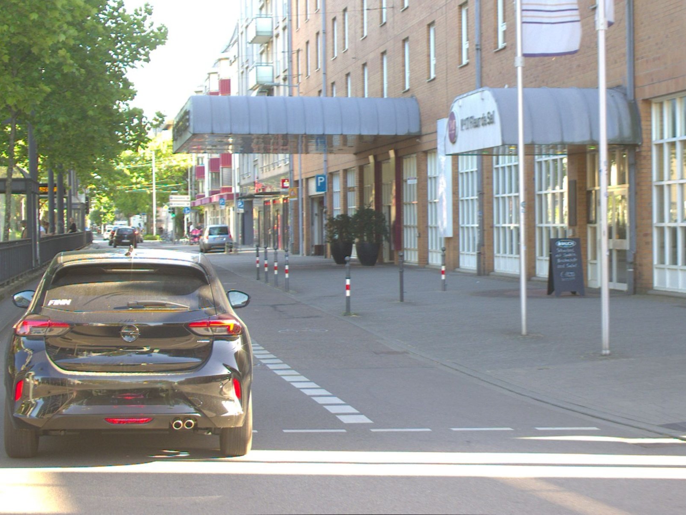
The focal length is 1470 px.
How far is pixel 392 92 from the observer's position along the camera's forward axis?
54802mm

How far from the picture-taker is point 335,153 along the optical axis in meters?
69.0

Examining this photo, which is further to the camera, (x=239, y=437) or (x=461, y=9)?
(x=461, y=9)

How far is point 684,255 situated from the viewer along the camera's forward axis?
91.1ft

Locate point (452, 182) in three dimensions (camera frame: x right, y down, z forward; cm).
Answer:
(348, -235, 4649)

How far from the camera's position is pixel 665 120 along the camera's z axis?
2832 centimetres

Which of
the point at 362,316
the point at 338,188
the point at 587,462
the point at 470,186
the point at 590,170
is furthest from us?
the point at 338,188

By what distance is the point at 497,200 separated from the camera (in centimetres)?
4005

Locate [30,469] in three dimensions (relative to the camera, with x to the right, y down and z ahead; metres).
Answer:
(-2.01, 1.35, 9.45)

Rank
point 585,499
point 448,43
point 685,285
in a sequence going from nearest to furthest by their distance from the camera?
point 585,499 < point 685,285 < point 448,43

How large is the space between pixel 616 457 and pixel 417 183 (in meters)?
41.2

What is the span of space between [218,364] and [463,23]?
35364mm

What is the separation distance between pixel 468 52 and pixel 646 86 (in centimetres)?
1485

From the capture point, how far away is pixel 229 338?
9.55m

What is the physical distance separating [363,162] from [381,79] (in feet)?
14.8

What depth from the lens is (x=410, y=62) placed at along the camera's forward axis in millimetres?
51644

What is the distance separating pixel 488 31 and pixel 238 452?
3196 cm

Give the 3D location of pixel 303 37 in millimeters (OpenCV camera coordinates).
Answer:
(-2086, -11660, 78476)

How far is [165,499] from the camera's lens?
8.60 m

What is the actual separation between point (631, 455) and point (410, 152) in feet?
135

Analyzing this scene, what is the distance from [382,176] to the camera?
192ft

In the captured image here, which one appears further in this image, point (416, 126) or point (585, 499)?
point (416, 126)

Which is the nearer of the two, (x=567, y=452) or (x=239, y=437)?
(x=239, y=437)
